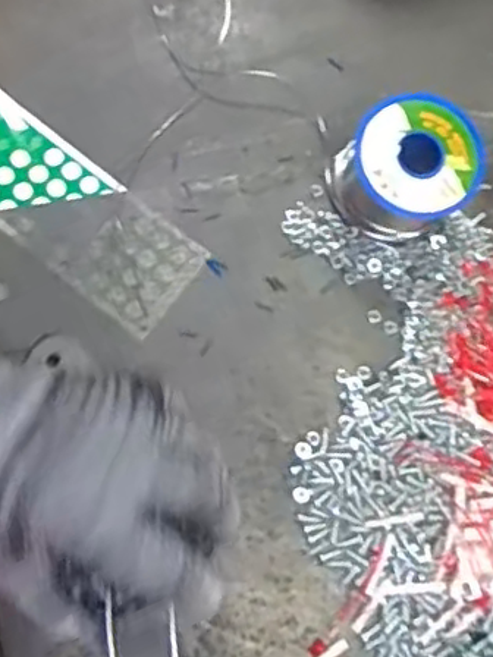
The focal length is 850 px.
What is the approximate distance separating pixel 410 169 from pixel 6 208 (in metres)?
0.221

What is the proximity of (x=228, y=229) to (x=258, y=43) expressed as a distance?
119 mm

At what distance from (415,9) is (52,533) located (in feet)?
1.216

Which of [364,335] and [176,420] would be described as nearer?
[176,420]

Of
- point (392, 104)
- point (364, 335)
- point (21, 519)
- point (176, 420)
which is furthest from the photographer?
point (364, 335)

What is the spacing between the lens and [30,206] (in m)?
0.465

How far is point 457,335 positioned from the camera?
1.526 ft

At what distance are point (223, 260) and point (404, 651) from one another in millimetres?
221

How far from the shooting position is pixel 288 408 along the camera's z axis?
0.460m

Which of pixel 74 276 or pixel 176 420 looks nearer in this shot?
pixel 176 420

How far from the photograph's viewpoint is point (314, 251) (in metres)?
0.472

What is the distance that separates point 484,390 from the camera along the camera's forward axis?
45.3 cm

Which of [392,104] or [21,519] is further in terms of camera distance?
[392,104]

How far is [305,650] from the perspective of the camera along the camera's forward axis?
44.7 cm

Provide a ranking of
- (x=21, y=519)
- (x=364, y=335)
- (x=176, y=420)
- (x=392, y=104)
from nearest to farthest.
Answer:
(x=21, y=519) < (x=176, y=420) < (x=392, y=104) < (x=364, y=335)

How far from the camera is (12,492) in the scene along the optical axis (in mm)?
343

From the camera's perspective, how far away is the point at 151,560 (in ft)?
1.128

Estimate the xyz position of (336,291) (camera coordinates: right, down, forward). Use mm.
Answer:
(50, -21, 471)

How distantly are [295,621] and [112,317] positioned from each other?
182 mm

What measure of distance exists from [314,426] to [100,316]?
129mm

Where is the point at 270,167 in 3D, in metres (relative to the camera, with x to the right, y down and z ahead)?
(0.014, -0.092, 0.477)

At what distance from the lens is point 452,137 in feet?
1.393

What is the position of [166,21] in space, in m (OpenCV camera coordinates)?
(-0.048, -0.184, 0.489)
